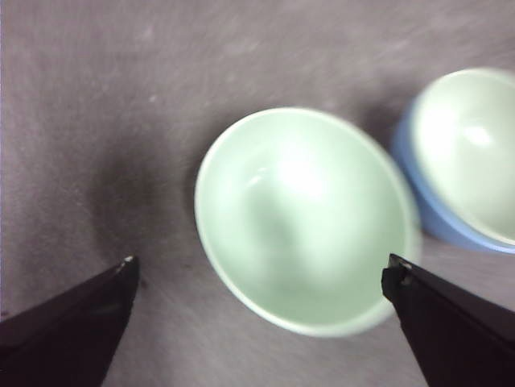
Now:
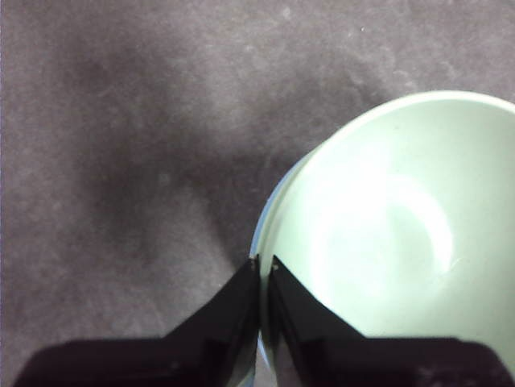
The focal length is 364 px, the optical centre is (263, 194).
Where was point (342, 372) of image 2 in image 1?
on the gripper
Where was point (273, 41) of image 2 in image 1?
[399, 56]
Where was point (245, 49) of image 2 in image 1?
[384, 56]
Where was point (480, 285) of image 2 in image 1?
out of view
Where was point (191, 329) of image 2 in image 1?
on the gripper
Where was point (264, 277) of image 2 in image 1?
on the gripper
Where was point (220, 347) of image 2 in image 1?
on the gripper
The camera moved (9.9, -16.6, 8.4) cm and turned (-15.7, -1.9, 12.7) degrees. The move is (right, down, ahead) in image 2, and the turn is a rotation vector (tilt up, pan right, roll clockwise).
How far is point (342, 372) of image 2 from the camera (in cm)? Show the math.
In image 1: it moves with the camera, so can't triangulate
Depth ≈ 5.2 cm
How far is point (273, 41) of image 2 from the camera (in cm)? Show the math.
In image 1: (399, 56)
Lens distortion: small
Corrected for the turn = (399, 56) rotated by (15.7, 1.9, -12.7) degrees = (386, -113)
Shift in y = -113 - 41 = -154 px
Pixels from centre = -113 - 194 = -307 px
Depth = (focal length · move down - pixels from centre · move ahead) / shift = (364 · (-16.6) - (-307) · 8.4) / (-154) = (-6042.4 - (-2578.8)) / (-154) = -3463.6 / (-154) = 22.5 cm
